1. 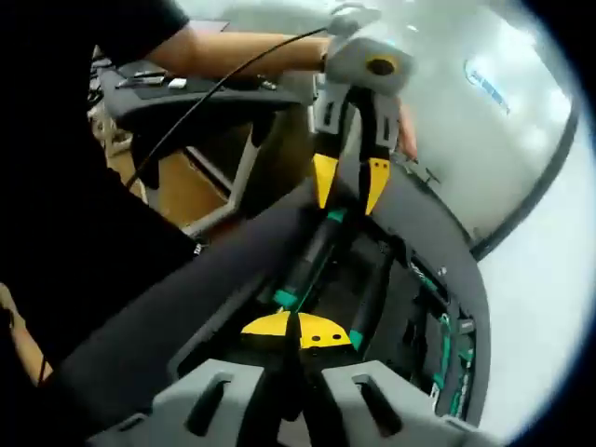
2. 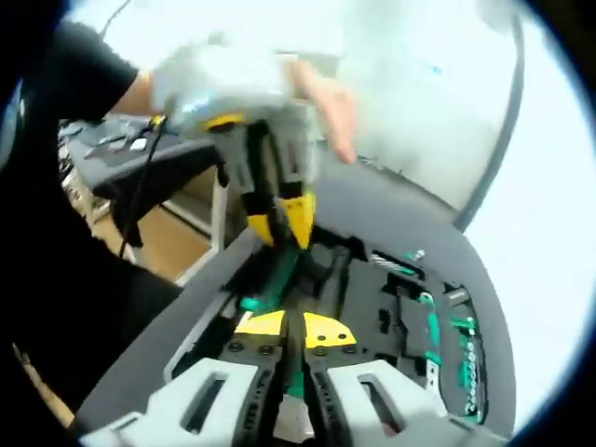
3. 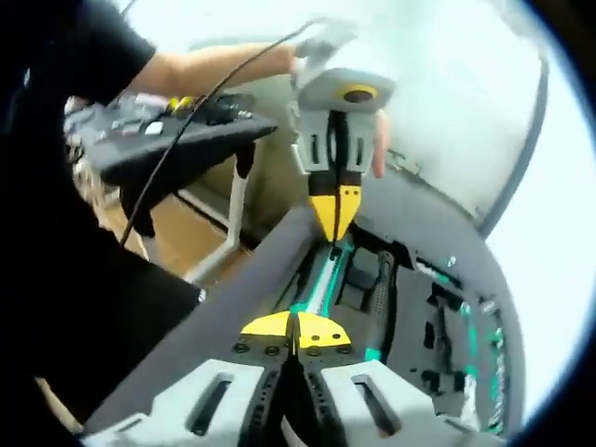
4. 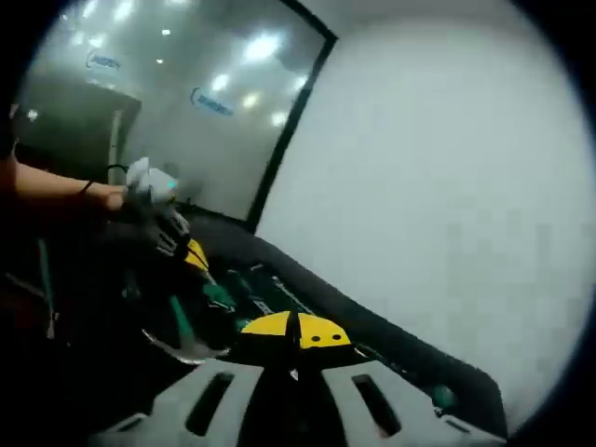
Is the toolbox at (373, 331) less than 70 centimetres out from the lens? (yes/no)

Yes

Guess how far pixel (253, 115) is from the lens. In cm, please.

87.5 centimetres

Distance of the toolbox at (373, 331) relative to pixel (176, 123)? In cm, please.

99.8 centimetres

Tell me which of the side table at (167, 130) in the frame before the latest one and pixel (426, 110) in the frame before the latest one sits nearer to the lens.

The side table at (167, 130) in the frame before the latest one

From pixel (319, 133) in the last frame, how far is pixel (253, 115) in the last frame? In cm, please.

34.6 centimetres

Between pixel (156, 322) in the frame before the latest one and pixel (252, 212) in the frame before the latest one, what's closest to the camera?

Pixel (156, 322) in the frame before the latest one

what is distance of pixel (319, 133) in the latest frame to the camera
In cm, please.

88.1 centimetres

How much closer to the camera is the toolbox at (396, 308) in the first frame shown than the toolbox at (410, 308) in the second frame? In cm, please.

2.9 centimetres

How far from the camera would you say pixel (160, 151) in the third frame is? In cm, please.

34.5 centimetres

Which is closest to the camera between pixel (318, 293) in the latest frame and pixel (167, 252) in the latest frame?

Pixel (167, 252) in the latest frame

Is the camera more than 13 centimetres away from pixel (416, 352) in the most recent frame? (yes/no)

Yes

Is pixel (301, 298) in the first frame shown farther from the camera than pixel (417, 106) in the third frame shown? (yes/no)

No

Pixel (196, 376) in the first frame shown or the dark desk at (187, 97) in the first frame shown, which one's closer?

Pixel (196, 376) in the first frame shown

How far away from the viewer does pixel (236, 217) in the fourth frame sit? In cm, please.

101.2 centimetres

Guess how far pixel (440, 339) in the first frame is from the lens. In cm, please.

15.9 centimetres

